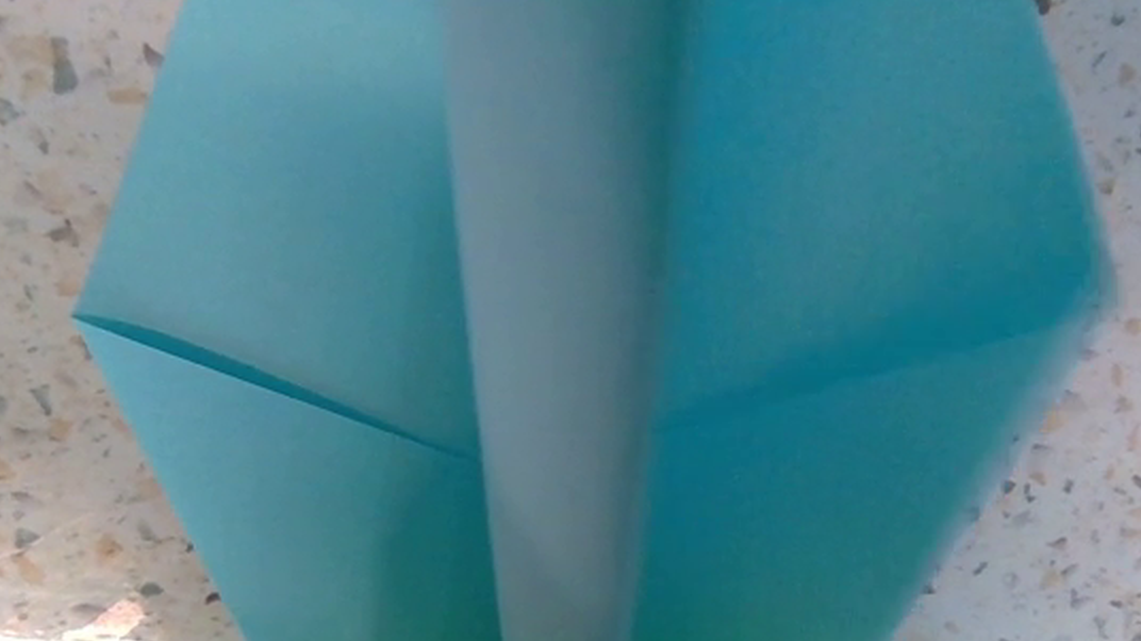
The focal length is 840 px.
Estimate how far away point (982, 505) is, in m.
0.10
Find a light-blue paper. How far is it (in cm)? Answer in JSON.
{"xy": [733, 322], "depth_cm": 8.7}
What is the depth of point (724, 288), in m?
0.09
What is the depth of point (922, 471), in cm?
9.3
